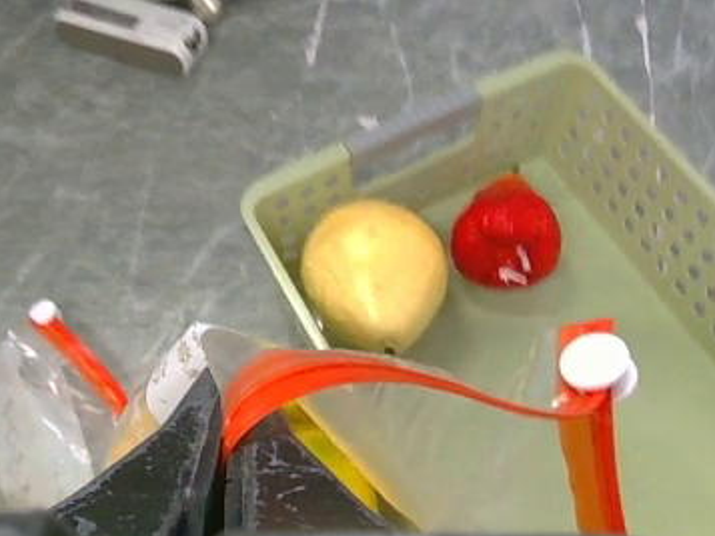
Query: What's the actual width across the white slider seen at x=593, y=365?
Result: 1.6 cm
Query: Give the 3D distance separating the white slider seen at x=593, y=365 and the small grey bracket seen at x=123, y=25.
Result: 43.8 cm
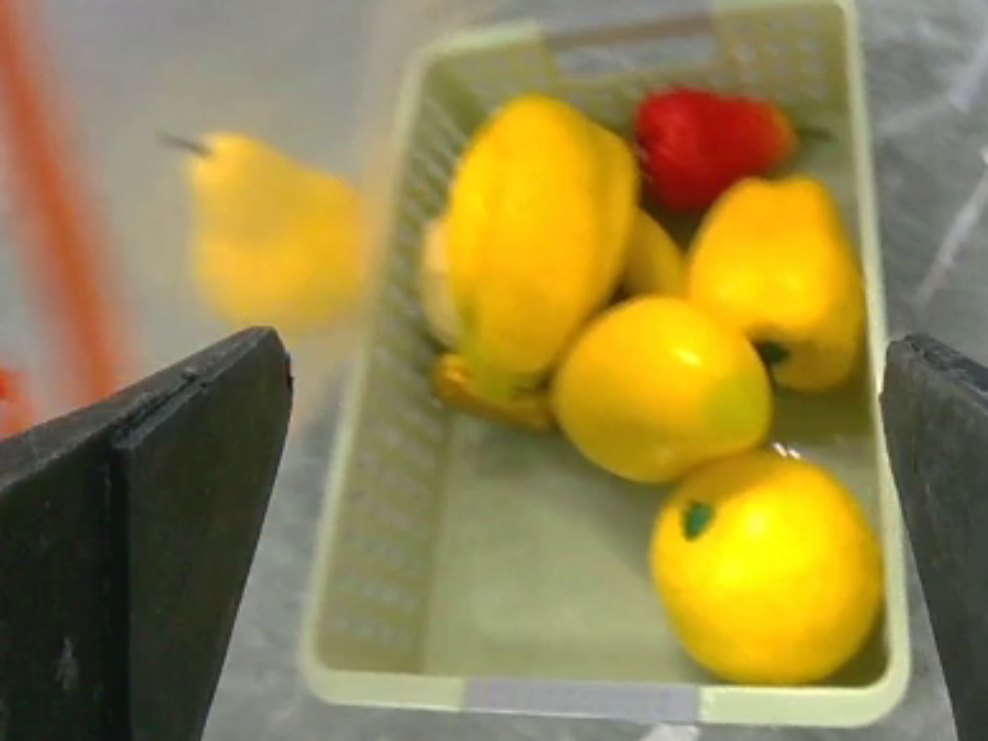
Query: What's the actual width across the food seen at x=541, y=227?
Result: 7.1 cm
